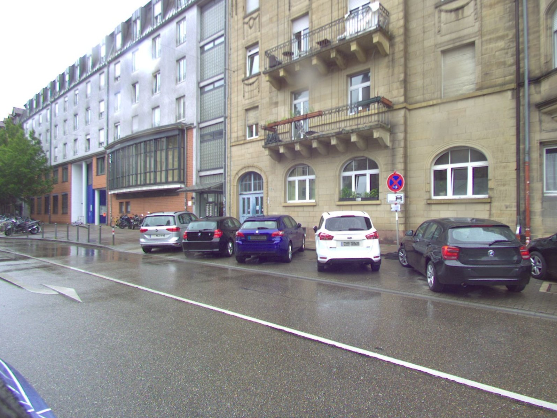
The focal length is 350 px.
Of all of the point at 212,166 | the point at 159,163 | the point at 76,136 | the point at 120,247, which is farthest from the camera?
the point at 76,136

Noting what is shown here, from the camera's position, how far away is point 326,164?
1598 centimetres

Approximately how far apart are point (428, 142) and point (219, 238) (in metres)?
8.64

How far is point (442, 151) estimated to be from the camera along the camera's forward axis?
42.5 feet

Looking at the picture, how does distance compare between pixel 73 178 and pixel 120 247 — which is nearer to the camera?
pixel 120 247

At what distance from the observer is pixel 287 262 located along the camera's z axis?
35.2ft

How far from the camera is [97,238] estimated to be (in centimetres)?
2256

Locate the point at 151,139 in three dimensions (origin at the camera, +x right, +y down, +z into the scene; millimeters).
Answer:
(-9356, -4998, 26093)

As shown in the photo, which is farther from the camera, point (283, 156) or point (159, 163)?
point (159, 163)

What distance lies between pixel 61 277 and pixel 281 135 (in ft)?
39.1

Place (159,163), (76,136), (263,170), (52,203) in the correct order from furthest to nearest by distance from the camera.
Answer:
(52,203)
(76,136)
(159,163)
(263,170)

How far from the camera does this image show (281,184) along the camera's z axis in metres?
17.9

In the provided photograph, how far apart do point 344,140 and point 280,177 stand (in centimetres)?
430

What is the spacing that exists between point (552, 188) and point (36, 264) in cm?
1662

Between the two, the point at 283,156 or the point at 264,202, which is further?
the point at 264,202

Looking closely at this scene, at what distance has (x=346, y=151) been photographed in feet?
49.8

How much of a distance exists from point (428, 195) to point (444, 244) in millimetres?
7369

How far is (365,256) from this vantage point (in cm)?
854

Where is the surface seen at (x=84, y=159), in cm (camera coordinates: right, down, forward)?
(-2066, -517, 3772)

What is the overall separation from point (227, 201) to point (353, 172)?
912 centimetres

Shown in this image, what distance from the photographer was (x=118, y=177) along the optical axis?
2982 cm

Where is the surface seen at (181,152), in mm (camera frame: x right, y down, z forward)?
(-6971, -3982, 25383)

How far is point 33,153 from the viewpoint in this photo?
39416 millimetres
